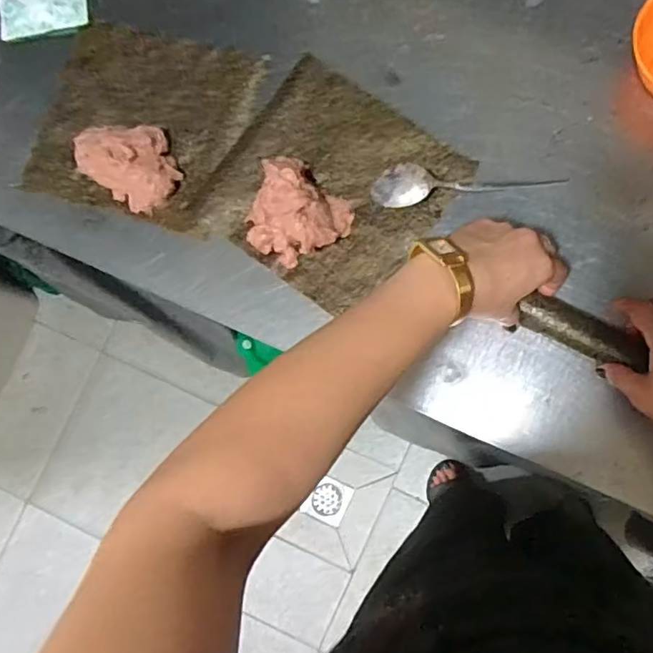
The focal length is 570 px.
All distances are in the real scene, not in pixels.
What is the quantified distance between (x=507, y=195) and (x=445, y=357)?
157 millimetres

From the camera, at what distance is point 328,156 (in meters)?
0.552

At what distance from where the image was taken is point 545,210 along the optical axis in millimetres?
488

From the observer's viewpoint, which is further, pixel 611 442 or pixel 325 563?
pixel 325 563

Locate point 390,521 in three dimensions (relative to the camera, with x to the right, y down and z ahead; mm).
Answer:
(149, 444, 1257)

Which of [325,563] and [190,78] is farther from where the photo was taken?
[325,563]

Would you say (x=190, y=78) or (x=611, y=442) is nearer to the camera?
(x=611, y=442)

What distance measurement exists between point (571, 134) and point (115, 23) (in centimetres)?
45.9

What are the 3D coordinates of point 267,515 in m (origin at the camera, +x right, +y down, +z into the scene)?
(-0.027, 0.092, 0.279)

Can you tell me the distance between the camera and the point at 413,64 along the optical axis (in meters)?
0.550

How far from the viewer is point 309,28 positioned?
588 mm

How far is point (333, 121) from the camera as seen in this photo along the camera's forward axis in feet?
1.844

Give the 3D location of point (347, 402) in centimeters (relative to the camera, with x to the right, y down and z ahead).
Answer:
(1.3, 4.2, 31.1)

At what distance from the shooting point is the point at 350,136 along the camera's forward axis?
0.554 meters

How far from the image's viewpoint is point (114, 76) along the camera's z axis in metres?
0.631

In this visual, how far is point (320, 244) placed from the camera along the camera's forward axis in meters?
0.516

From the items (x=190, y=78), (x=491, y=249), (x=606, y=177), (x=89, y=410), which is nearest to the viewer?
(x=491, y=249)

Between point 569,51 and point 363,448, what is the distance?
3.197ft

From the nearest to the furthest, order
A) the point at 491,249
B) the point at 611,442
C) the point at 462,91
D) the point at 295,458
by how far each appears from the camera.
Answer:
1. the point at 295,458
2. the point at 491,249
3. the point at 611,442
4. the point at 462,91

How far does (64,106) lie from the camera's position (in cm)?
62.7

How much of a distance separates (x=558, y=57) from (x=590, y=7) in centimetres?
5.6

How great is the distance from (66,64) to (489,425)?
542 mm

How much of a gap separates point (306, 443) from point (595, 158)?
37.9cm
